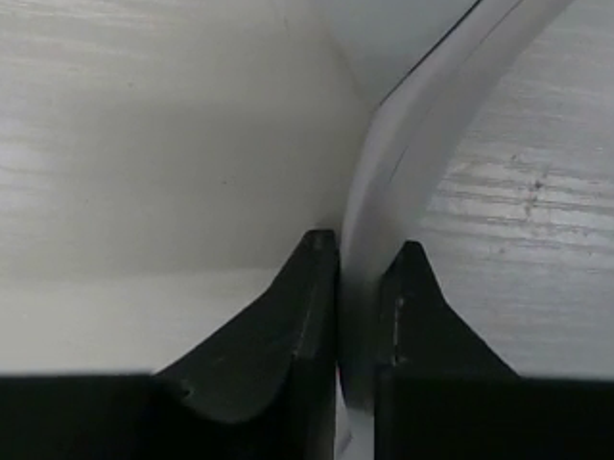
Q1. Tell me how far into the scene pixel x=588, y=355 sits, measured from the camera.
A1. ~0.168 meters

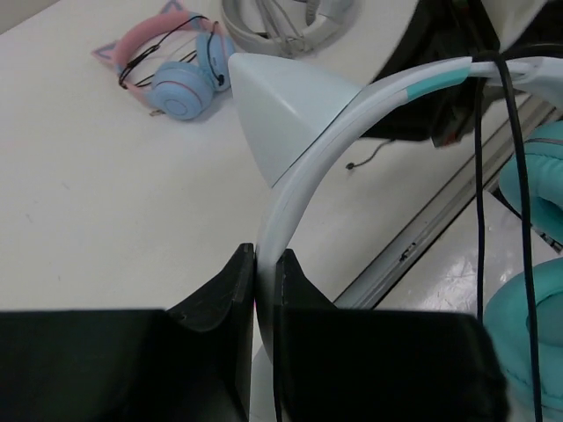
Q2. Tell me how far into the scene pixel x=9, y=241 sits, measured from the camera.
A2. ~0.463 meters

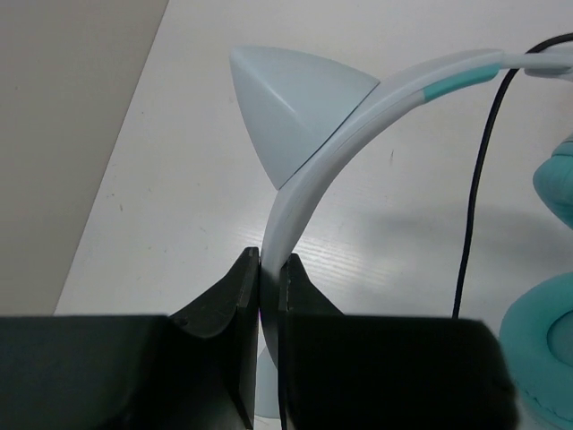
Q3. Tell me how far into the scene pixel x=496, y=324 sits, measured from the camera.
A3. ~0.320 meters

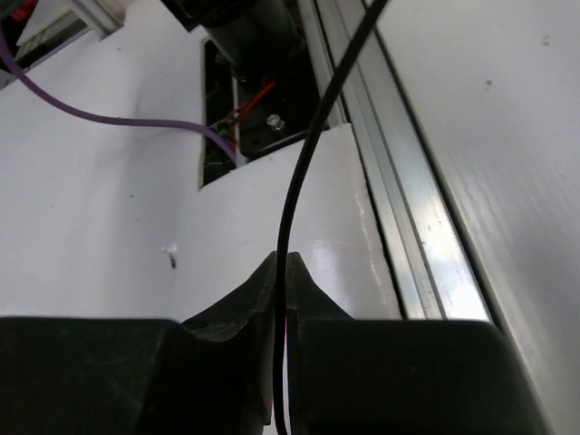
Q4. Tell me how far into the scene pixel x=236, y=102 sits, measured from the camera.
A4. ~0.307 meters

